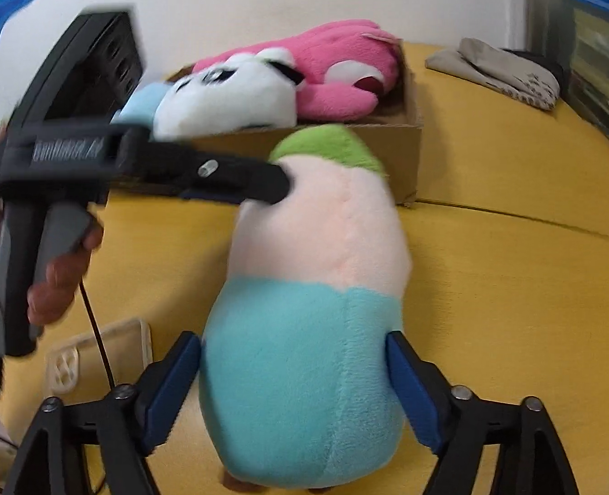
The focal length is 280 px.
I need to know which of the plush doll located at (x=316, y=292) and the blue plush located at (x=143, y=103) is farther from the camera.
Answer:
The blue plush is further.
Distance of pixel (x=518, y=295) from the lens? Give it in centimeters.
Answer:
The camera is 15.5 cm from pixel (x=518, y=295).
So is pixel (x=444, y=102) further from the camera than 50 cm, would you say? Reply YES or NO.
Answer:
NO
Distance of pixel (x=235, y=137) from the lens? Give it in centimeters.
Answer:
It's about 20.8 cm away.
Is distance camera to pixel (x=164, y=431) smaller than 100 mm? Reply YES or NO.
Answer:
YES
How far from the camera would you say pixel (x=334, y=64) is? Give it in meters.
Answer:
Somewhere near 0.293 m.
